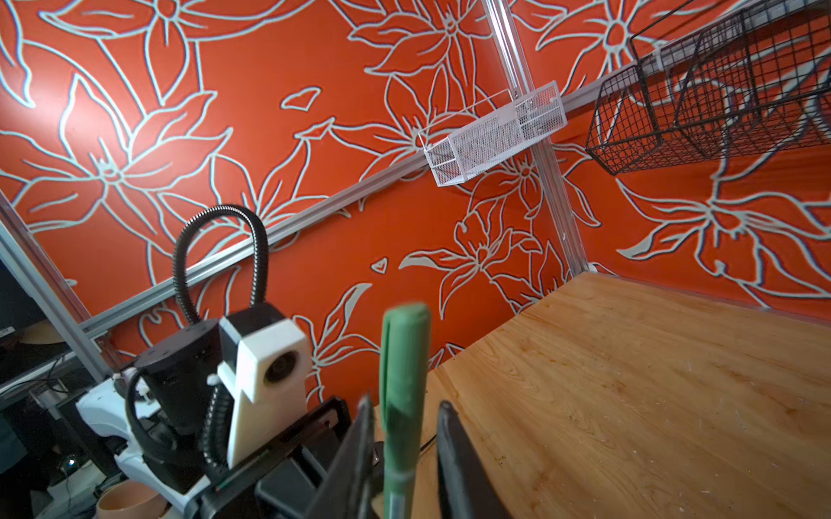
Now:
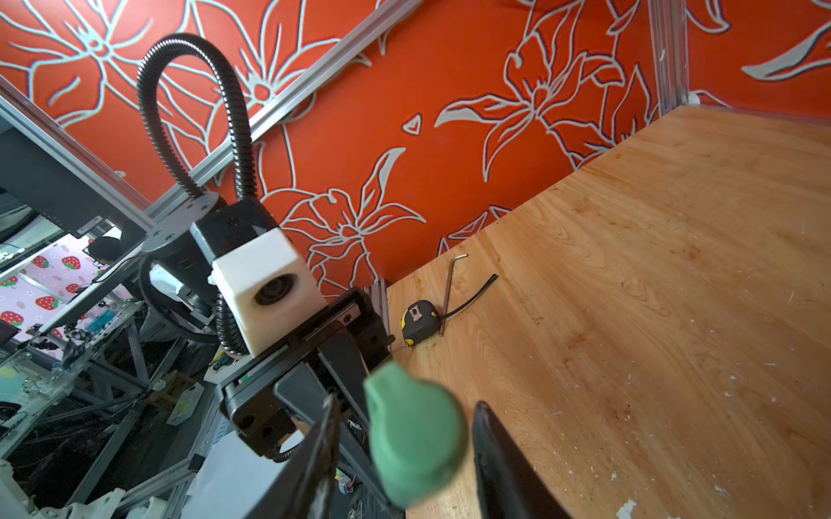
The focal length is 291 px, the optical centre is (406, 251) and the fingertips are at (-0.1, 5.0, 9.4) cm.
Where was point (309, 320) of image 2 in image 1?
[291, 427]
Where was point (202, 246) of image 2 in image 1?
[229, 331]
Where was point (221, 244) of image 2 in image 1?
[247, 328]
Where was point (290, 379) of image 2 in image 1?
[275, 475]
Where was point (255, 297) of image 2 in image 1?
[268, 369]
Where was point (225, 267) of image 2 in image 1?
[250, 342]
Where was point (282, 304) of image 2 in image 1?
[282, 384]
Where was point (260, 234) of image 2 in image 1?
[275, 322]
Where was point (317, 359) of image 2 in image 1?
[301, 456]
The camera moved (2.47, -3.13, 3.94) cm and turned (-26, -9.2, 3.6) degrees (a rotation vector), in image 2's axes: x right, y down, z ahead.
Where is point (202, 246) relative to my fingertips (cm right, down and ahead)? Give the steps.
Match in image 1: (229, 331)
Lens distortion: small
Corrected for the turn = (229, 331) rotated by (26, 9.2, -3.6) degrees = (292, 204)
Disparity in x = 292 - 202 = 90 px
Pixels from centre = 292 - 406 = -114 px
Depth = (focal length * move right - pixels from centre * move ahead) / disparity = (291 * 2.47 - (-114) * 3.94) / 90 = (718.77 - (-449.16)) / 90 = 1167.93 / 90 = 13.0 cm
Right of the camera = (x - centre x) * depth / focal length = (202 - 406) * 13.0 / 291 = -9.1 cm
Down from the camera = (y - centre y) * depth / focal length = (246 - 251) * 13.0 / 291 = -0.2 cm
Offset = (right, down, depth) - fingertips = (-9.1, -0.2, 13.0) - (-0.1, 5.0, 9.4) = (-9.0, -5.2, 3.6) cm
Between the fingers? no
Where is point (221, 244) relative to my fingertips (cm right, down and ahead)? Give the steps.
Match in image 1: (247, 328)
Lens distortion: small
Corrected for the turn = (247, 328) rotated by (26, 9.2, -3.6) degrees = (307, 200)
Disparity in x = 307 - 221 = 86 px
Pixels from centre = 307 - 406 = -99 px
Depth = (focal length * move right - pixels from centre * move ahead) / disparity = (291 * 2.47 - (-99) * 3.94) / 86 = (718.77 - (-390.06)) / 86 = 1108.83 / 86 = 12.9 cm
Right of the camera = (x - centre x) * depth / focal length = (221 - 406) * 12.9 / 291 = -8.2 cm
Down from the camera = (y - centre y) * depth / focal length = (244 - 251) * 12.9 / 291 = -0.3 cm
Offset = (right, down, depth) - fingertips = (-8.2, -0.3, 12.9) - (-0.1, 5.0, 9.4) = (-8.1, -5.3, 3.5) cm
Between the fingers? no
